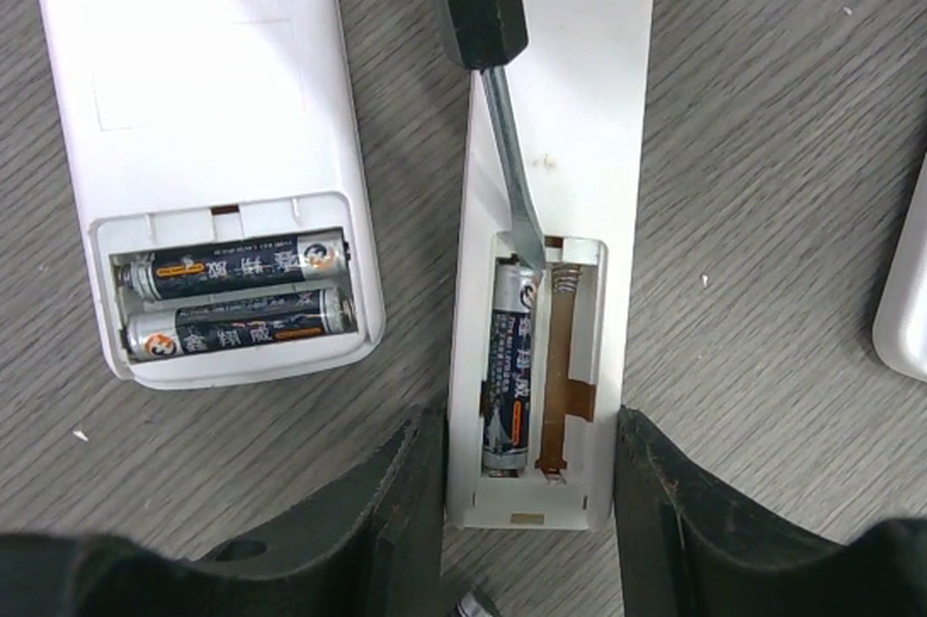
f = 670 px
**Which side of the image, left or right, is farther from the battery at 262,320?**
Right

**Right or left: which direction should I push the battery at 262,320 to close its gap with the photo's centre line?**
Right

